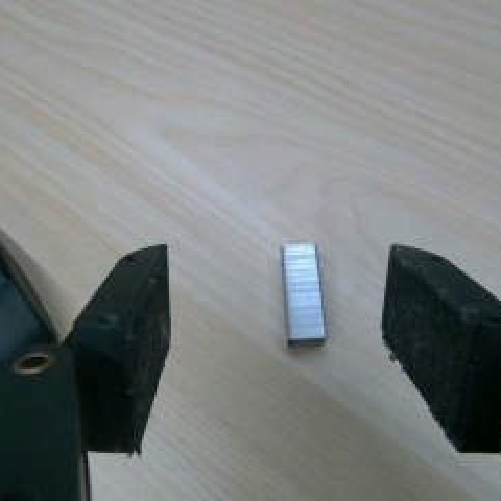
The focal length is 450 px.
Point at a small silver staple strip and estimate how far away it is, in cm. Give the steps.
Pixel: (303, 291)
Edges: (297, 243), (307, 340)
Apparent size = √((307 - 297)² + (340 - 243)²) = 98 px
Physical size ≈ 3.4 cm
Distance = focal length × physical size / apparent size = 450 × 3.4 / 98 = 15.6 cm
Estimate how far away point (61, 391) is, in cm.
6.1
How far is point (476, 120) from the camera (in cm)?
18.6
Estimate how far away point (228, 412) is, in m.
0.150
